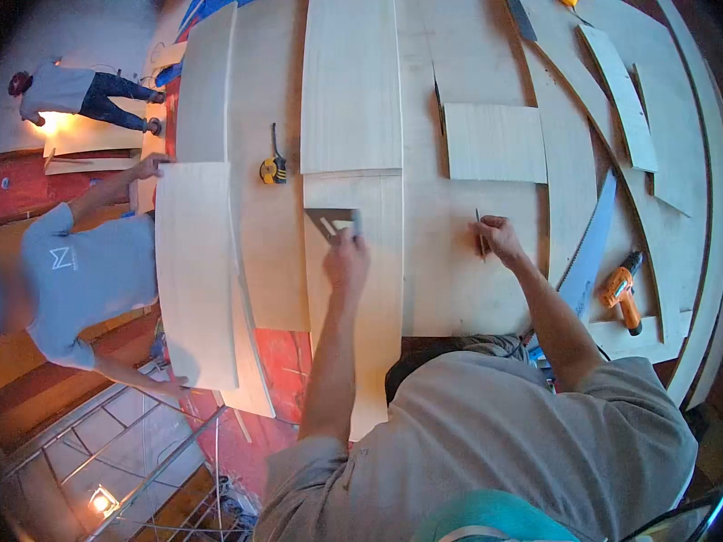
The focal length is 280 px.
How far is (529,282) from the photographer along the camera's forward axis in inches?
19.22

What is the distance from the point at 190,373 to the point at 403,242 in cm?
83.6

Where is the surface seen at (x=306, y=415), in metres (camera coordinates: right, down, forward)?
(-0.096, 0.249, 0.428)

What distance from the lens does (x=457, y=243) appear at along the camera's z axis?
0.630 metres

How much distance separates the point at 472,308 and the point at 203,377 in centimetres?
88.5

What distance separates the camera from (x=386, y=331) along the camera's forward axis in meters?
0.719

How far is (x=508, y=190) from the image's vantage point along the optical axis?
0.569 m

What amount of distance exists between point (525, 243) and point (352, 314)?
442mm

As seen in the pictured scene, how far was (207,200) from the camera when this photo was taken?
2.398 ft

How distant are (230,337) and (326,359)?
19.80 inches

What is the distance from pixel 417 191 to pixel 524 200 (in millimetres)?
262

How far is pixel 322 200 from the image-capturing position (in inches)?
26.47

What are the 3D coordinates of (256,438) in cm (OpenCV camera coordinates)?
(-99.3, 156.5, 213.3)

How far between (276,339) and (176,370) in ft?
3.443

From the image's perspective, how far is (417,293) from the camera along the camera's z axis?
27.12 inches

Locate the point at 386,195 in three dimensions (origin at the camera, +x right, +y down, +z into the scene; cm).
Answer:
(5.7, -17.8, 64.0)

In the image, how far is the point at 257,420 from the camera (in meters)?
2.069

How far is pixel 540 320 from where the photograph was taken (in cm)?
44.3
